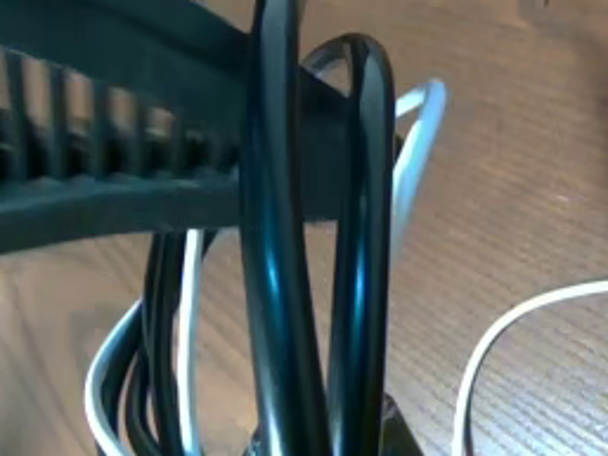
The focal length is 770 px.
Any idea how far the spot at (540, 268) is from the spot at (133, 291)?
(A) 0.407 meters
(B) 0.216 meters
B
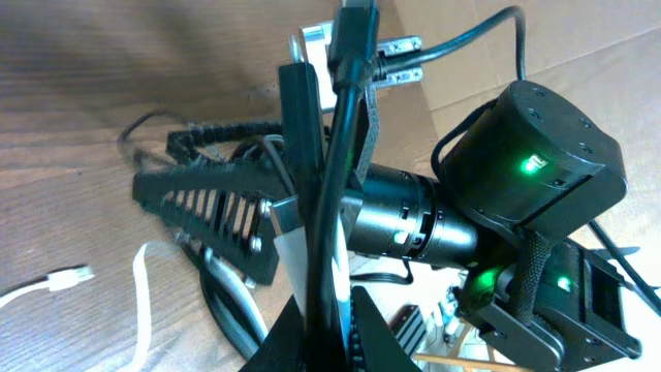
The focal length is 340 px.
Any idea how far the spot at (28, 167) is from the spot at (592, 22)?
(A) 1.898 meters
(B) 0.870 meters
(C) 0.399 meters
B
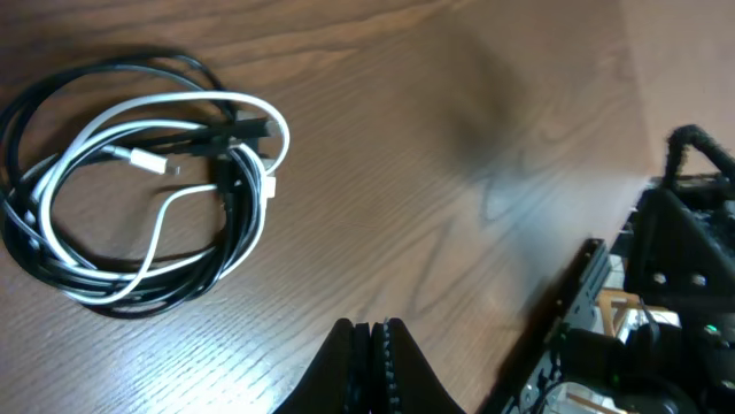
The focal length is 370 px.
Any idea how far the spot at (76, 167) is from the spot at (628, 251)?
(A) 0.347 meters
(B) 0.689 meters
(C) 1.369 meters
A
